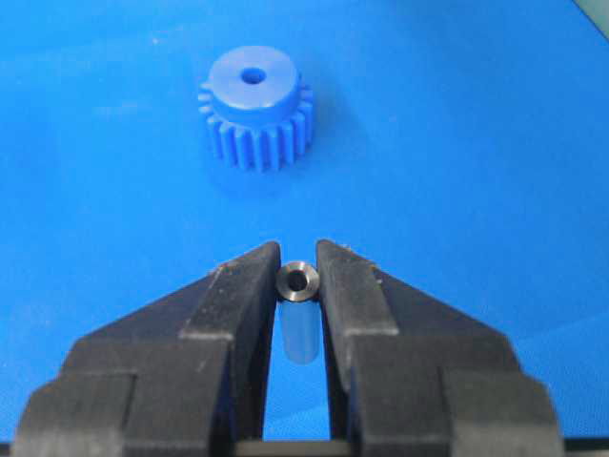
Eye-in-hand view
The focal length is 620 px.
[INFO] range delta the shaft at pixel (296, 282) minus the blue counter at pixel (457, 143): -20 centimetres
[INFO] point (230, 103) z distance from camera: 31 centimetres
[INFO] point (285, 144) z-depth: 34 centimetres
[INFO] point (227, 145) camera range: 34 centimetres
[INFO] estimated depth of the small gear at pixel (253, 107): 31 centimetres
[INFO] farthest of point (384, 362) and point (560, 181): Point (560, 181)
